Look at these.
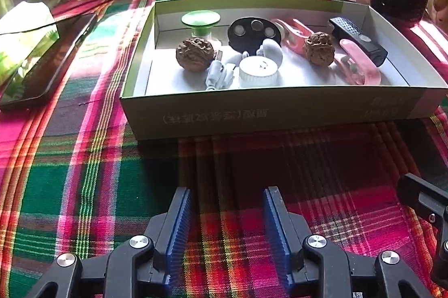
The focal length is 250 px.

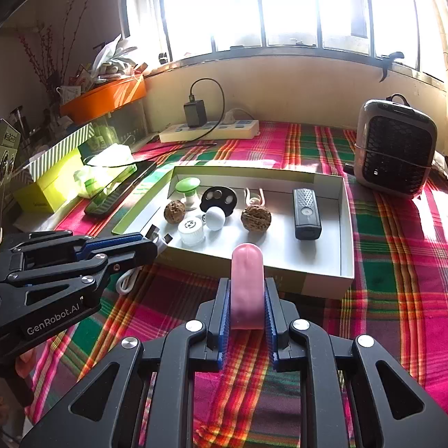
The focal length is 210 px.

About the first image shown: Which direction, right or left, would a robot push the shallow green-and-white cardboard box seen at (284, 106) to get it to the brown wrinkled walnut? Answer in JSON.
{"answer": "left"}

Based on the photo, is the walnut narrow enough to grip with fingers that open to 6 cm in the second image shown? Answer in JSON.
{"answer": true}

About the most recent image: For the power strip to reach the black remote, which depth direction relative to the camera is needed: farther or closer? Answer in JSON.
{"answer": "closer"}

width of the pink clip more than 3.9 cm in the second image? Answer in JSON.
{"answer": false}

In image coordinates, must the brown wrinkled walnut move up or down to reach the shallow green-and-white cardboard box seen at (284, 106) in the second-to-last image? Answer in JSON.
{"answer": "down"}

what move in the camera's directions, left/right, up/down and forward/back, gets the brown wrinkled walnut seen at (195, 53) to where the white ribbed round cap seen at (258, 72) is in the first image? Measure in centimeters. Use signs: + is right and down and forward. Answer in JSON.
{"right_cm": 4.4, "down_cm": 1.7, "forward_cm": -1.4}

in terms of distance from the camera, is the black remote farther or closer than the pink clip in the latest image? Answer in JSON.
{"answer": "farther"}

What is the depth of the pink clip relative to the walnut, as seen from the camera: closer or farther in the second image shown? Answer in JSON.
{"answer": "closer"}

